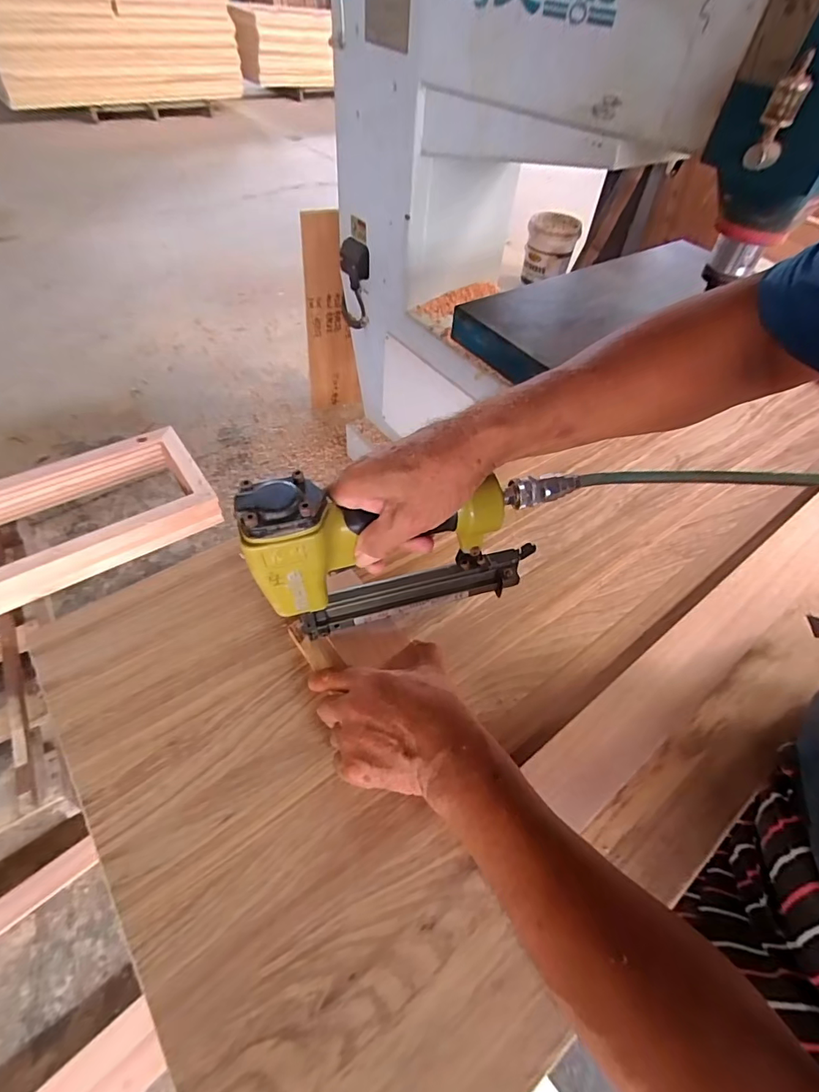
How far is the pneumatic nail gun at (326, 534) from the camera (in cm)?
40.1
